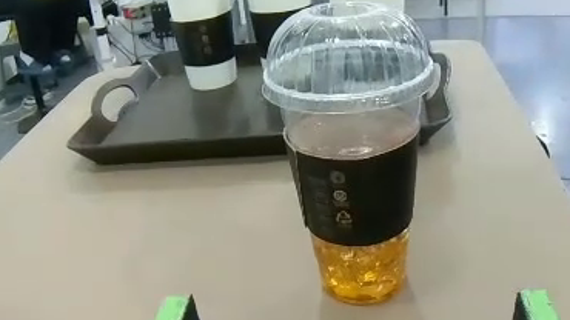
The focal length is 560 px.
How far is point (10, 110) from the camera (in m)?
2.962
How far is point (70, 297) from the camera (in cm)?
35.6
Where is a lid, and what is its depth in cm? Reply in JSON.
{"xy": [341, 57], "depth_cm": 26.0}
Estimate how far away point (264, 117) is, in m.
0.594
